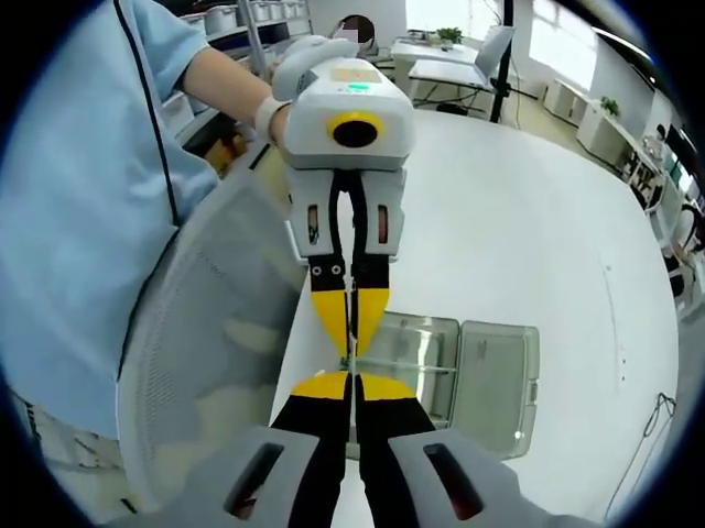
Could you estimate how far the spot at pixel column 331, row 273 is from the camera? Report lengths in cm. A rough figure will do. 14
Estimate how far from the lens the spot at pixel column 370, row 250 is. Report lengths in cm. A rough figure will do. 15
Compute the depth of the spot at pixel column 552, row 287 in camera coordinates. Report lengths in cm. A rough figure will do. 27
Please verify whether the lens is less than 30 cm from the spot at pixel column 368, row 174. Yes
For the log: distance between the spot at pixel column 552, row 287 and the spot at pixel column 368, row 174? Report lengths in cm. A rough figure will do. 34
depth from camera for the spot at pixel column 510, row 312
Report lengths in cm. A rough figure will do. 26
